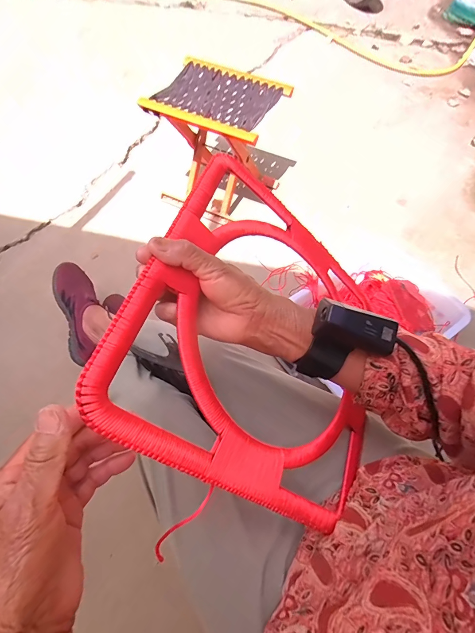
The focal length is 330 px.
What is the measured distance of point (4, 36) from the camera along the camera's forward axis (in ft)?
4.783

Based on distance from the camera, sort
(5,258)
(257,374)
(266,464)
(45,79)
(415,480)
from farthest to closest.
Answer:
1. (45,79)
2. (5,258)
3. (257,374)
4. (415,480)
5. (266,464)

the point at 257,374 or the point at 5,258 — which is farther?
the point at 5,258

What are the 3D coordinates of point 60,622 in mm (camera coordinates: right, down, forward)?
(-98, 170, 184)

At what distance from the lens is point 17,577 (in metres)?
0.167

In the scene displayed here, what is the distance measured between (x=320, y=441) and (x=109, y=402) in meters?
0.240

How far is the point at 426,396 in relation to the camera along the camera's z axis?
31.1 centimetres

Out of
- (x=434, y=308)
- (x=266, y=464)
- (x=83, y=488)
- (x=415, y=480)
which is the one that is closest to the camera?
(x=83, y=488)

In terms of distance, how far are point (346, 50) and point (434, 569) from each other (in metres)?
2.254

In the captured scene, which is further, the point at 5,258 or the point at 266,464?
the point at 5,258

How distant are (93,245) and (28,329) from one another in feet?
1.014

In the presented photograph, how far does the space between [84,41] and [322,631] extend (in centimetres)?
209.3

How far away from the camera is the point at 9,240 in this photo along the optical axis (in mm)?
1037

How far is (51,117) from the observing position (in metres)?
1.363

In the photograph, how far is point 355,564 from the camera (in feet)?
0.979

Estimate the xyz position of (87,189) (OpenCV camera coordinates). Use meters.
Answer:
(-0.523, -0.441, 1.152)

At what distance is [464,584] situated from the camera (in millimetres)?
197

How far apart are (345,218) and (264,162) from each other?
391mm

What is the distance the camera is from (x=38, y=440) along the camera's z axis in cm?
20.0

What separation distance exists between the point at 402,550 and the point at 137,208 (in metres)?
1.117

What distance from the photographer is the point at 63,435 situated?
0.665 feet

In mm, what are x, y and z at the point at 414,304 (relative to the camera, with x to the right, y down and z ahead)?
(466, -32, 873)

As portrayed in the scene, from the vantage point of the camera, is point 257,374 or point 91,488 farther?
point 257,374
